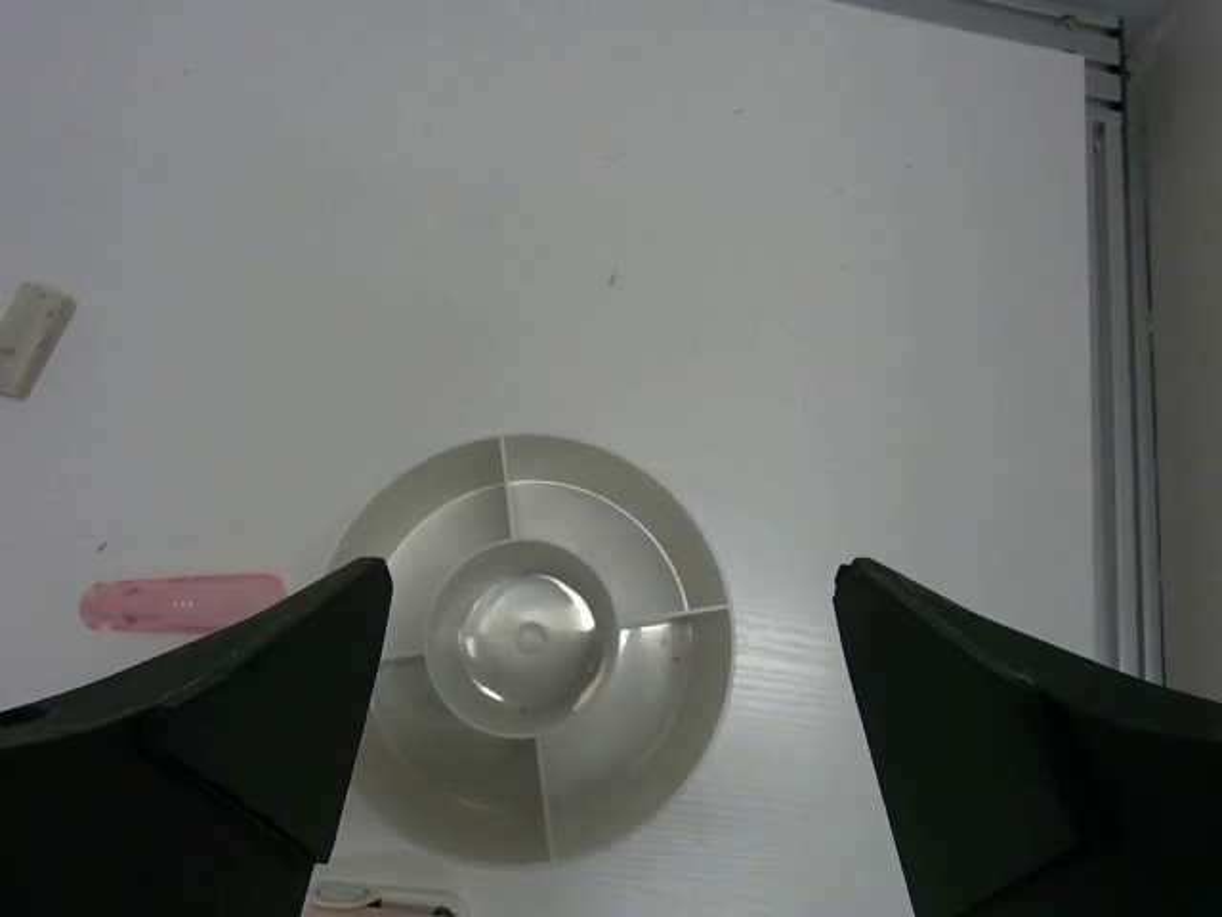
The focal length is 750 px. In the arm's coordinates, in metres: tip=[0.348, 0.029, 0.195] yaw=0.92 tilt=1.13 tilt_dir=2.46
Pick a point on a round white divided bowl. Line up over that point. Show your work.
Round white divided bowl: pixel (558, 669)
Going straight down, the gripper lands at: (591, 618)
Gap right in the picture ≈ -0.010 m
Gap up in the picture ≈ -0.016 m
Picture right, in the arm's axes = (cos(yaw), sin(yaw)) = (cos(0.92), sin(0.92)) = (0.606, 0.796)
Picture up, in the arm's axes = (-sin(yaw), cos(yaw)) = (-0.796, 0.606)
Move = gap right · picture right + gap up · picture up = -0.010 · (0.606, 0.796) + (-0.016) · (-0.796, 0.606) = (0.007, -0.018) m
Target = tip + move = (0.348, 0.029) + (0.007, -0.018) = (0.355, 0.011) m
Distance to move = √(0.007² + (-0.018)²) = 0.019 m
Already lined up (within 0.02 m)? 0.019 < 0.02, so yes
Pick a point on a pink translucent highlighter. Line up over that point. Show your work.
Pink translucent highlighter: pixel (176, 602)
Going straight down, the gripper lands at: (591, 618)
Gap right in the picture ≈ -0.182 m
Gap up in the picture ≈ 0.014 m
Picture right, in the arm's axes = (cos(yaw), sin(yaw)) = (cos(0.92), sin(0.92)) = (0.606, 0.796)
Picture up, in the arm's axes = (-sin(yaw), cos(yaw)) = (-0.796, 0.606)
Move = gap right · picture right + gap up · picture up = -0.182 · (0.606, 0.796) + 0.014 · (-0.796, 0.606) = (-0.121, -0.136) m
Target = tip + move = (0.348, 0.029) + (-0.121, -0.136) = (0.227, -0.107) m
Distance to move = √((-0.121)² + (-0.136)²) = 0.182 m
Already lined up (within 0.02 m)? 0.182 ≥ 0.02, so no
